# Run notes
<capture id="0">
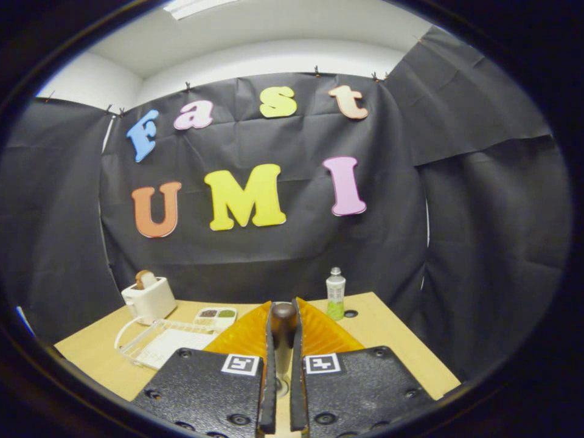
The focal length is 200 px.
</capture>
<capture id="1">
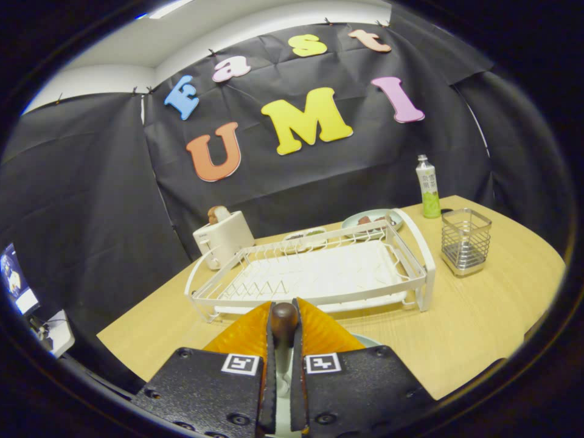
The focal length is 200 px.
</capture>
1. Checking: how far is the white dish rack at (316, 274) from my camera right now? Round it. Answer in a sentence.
The white dish rack at (316, 274) sits about 0.40 m away.
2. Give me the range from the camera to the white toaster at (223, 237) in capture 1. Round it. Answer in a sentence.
I'd say 0.57 m.
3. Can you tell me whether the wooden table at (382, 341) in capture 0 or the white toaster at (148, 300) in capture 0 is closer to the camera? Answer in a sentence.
The wooden table is closest.
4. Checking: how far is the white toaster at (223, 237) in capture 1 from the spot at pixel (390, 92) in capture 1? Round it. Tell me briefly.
Approximately 1.00 m.
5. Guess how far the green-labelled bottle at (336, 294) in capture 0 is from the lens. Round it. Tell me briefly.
Around 0.55 m.
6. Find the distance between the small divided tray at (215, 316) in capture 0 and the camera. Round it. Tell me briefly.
Around 0.59 m.
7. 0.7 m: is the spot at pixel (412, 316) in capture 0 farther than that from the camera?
yes
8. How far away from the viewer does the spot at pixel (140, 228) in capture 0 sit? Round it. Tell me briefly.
0.77 m, roughly.
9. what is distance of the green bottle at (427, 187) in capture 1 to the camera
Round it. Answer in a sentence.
It's about 0.46 m away.
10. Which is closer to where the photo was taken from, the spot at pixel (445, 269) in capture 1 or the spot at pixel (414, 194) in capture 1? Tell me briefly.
Closer: the spot at pixel (445, 269) in capture 1
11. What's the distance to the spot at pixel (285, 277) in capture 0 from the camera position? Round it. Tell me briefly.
Estimated at 0.86 m.
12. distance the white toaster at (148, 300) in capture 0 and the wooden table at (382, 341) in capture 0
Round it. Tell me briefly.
0.75 m
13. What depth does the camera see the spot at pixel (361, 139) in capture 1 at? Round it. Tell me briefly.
Somewhere near 0.74 m.
